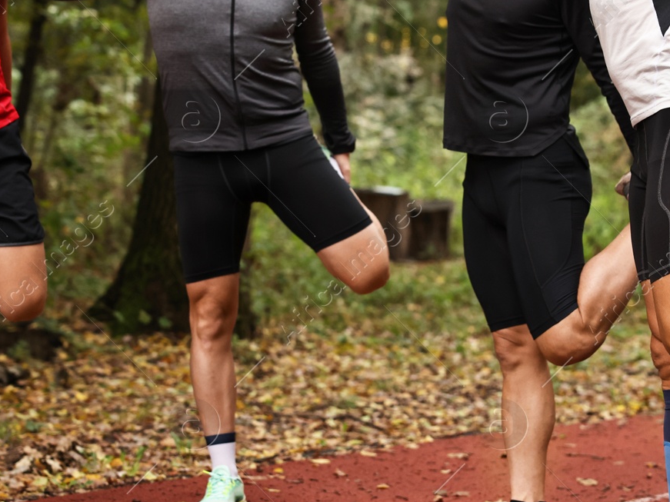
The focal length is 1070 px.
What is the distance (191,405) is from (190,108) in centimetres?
303

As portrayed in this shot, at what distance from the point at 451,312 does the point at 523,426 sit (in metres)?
7.08

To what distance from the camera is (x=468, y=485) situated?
211 inches

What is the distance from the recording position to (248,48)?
172 inches

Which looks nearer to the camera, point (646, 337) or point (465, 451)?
point (465, 451)

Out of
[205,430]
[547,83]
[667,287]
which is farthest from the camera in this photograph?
[205,430]

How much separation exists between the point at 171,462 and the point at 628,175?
3140mm

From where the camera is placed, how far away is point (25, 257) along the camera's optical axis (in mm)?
4176

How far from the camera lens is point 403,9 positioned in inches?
896

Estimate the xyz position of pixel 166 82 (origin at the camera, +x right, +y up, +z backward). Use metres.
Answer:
(-0.69, 0.69, -4.41)

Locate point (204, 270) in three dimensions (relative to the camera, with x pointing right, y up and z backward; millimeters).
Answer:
(-544, -84, -4475)

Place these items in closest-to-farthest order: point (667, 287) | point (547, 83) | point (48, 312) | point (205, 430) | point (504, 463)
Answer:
point (667, 287) < point (547, 83) < point (205, 430) < point (504, 463) < point (48, 312)

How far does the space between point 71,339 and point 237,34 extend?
4.42 meters

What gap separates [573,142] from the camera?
12.6 ft

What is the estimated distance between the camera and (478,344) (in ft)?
32.1

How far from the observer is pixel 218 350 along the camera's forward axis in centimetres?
458

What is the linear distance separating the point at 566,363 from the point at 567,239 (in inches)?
17.4

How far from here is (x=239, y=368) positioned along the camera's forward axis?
8.14 metres

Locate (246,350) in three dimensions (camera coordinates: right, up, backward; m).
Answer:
(-0.70, -0.79, -8.46)

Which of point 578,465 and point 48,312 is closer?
point 578,465

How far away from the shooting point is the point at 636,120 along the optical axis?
3163mm

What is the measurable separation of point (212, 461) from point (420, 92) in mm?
22291

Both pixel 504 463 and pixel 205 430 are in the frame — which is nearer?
pixel 205 430
